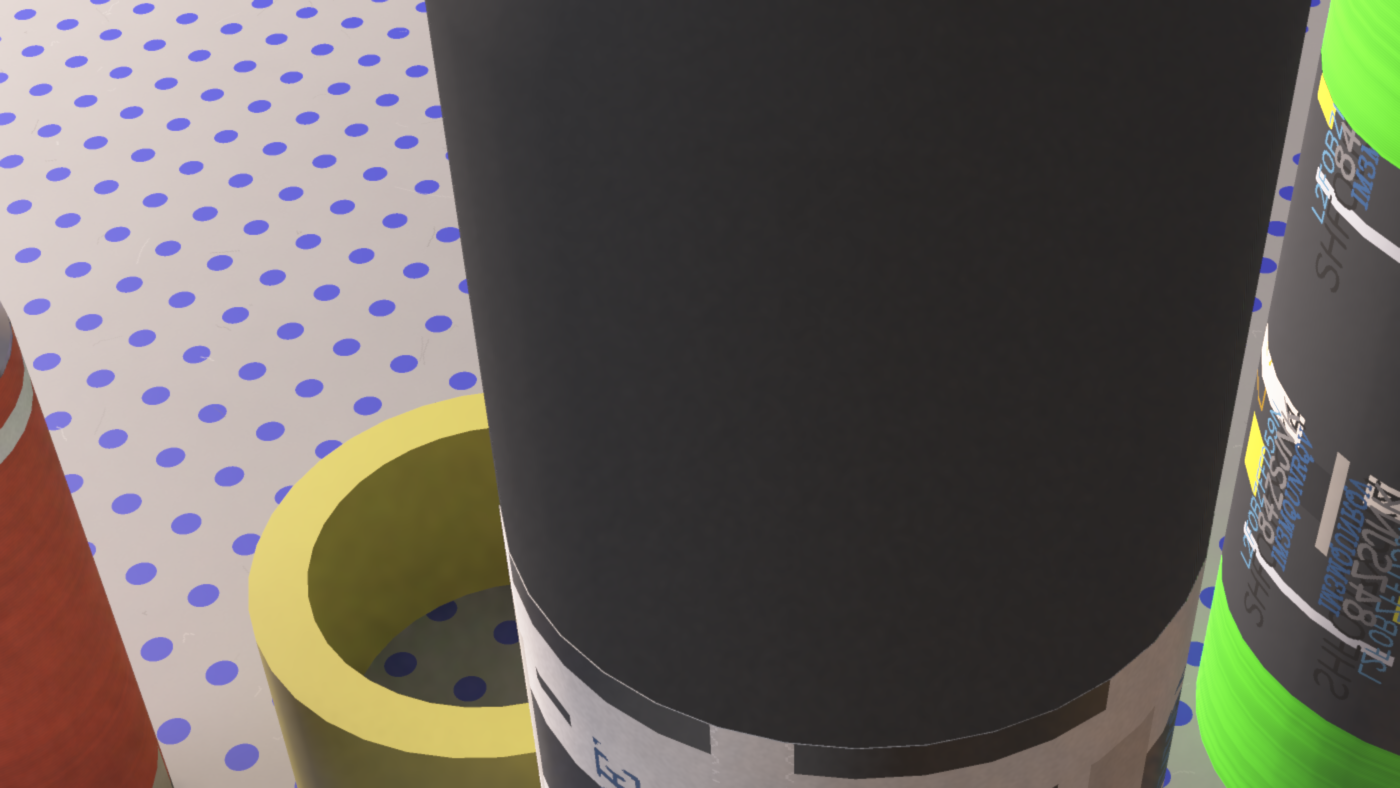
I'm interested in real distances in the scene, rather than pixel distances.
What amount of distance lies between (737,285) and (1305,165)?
0.175 metres

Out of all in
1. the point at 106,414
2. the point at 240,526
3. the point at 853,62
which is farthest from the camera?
the point at 106,414

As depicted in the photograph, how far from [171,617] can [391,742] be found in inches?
4.37

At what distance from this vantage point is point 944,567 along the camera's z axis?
0.635 feet

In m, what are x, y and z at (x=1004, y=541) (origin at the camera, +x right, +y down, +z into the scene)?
(0.030, 0.015, 0.193)

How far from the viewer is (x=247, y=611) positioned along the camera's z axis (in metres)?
0.441

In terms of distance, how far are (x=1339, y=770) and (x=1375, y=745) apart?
0.039ft

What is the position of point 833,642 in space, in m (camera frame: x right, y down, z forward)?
(0.014, 0.025, 0.201)

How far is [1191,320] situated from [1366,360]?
0.441 ft

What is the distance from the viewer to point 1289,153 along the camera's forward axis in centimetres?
55.8

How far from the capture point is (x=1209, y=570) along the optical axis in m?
0.439

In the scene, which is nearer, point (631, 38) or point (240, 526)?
point (631, 38)

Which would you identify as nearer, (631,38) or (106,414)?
(631,38)

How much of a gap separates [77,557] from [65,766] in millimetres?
39

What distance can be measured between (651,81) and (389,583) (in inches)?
10.85

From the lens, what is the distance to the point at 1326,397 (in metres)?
0.321

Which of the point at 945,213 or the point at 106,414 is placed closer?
the point at 945,213

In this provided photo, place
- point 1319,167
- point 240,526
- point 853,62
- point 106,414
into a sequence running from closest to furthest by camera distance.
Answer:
point 853,62 < point 1319,167 < point 240,526 < point 106,414

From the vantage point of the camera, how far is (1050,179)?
0.165 metres

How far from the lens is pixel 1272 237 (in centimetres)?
52.9

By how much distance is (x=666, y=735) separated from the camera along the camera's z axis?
0.723 ft

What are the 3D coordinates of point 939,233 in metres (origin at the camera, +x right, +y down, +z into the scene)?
(0.020, -0.014, 0.166)

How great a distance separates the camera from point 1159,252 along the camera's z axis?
0.177m
